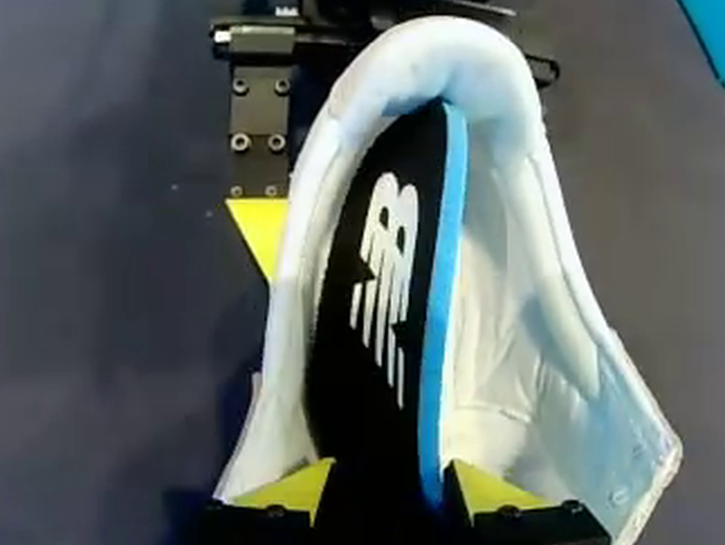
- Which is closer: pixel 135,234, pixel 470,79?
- Pixel 470,79.
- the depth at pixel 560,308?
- 11.7 centimetres.
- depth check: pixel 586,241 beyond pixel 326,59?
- Yes.
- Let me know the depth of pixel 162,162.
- 20.2 centimetres.
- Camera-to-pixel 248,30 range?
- 14.6 centimetres.
